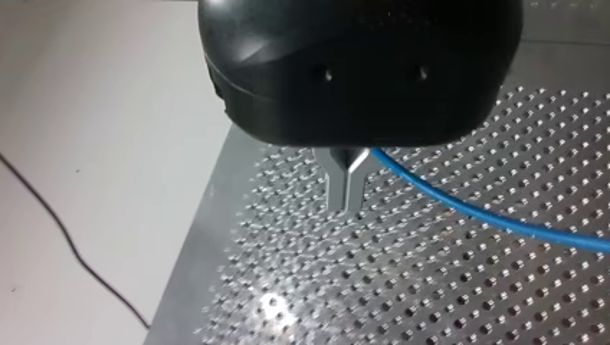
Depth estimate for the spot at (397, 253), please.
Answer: 39.7 centimeters.
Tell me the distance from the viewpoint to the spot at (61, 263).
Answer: 47.2 centimeters.
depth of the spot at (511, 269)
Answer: 37.2 centimeters.
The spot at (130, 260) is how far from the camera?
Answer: 46.0 centimeters.
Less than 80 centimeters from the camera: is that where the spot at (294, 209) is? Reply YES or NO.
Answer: YES.
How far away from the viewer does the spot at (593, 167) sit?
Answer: 39.8 centimeters.
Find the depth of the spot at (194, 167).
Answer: 49.9 centimeters.
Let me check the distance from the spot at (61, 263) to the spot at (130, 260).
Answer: 8.0 centimeters.
